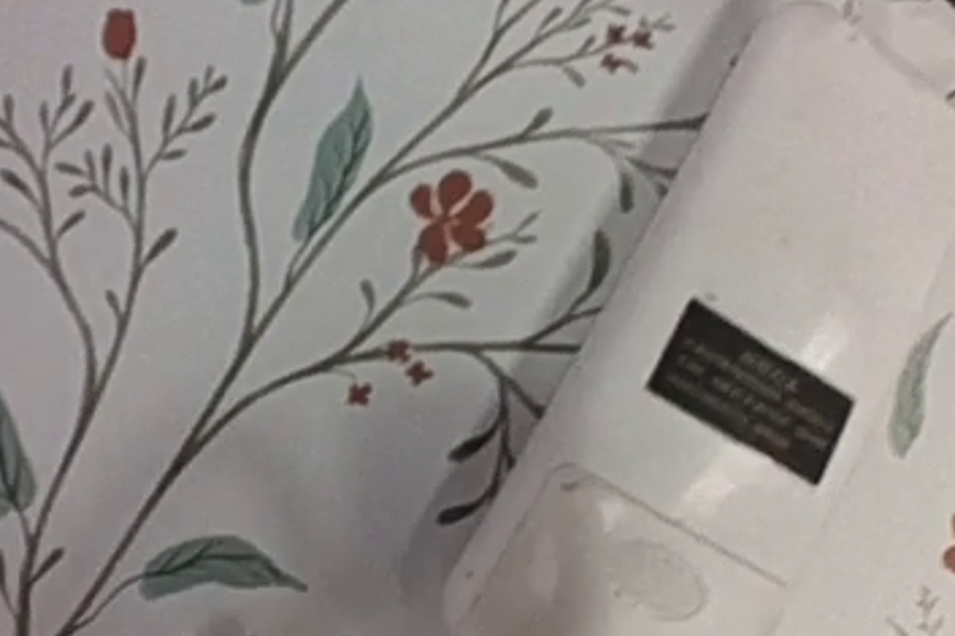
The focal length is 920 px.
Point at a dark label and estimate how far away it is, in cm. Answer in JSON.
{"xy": [739, 388], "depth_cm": 14.8}
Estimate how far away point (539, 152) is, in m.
0.16
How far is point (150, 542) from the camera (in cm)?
13.8
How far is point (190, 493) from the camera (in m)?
0.14
